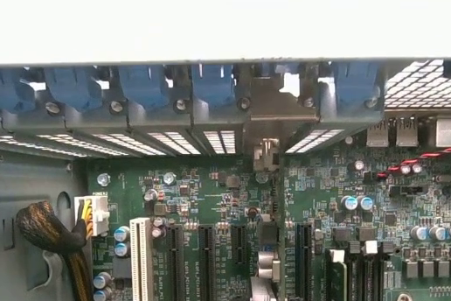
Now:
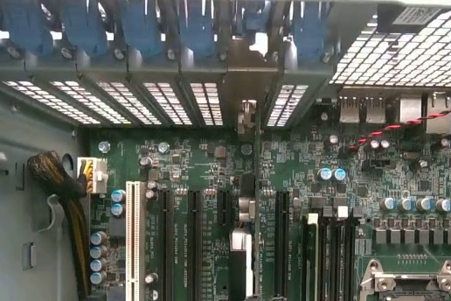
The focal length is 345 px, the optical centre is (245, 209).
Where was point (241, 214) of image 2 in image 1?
[263, 268]
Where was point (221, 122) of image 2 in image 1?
[234, 151]
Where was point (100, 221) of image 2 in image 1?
[103, 261]
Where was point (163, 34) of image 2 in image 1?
[170, 80]
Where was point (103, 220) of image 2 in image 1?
[106, 259]
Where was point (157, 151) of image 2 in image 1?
[163, 183]
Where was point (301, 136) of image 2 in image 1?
[321, 160]
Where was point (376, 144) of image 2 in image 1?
[407, 169]
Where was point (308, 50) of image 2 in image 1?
[351, 97]
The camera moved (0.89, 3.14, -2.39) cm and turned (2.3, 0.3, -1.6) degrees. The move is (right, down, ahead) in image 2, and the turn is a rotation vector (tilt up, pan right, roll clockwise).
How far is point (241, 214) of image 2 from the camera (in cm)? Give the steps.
In image 1: (263, 268)
Lens distortion: small
Without the rotation = (263, 268) rotated by (-2.3, -0.3, 1.6) degrees = (259, 283)
Parallax in y = 283 - 214 = 69 px
Pixels from centre = 283 - 209 = 74 px
Depth = (focal length * move down - pixels from centre * move ahead) / parallax = (345 * 3.14 - 74 * (-2.39)) / 69 = (1083.3 - (-176.86)) / 69 = 1260.16 / 69 = 18.3 cm
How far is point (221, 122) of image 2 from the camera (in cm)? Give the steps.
In image 1: (234, 151)
Lens distortion: small
Without the rotation = (234, 151) rotated by (-2.3, -0.3, 1.6) degrees = (234, 165)
Parallax in y = 165 - 122 = 43 px
Pixels from centre = 165 - 209 = -44 px
Depth = (focal length * move down - pixels from centre * move ahead) / parallax = (345 * 3.14 - (-44) * (-2.39)) / 43 = (1083.3 - 105.16) / 43 = 978.14 / 43 = 22.7 cm
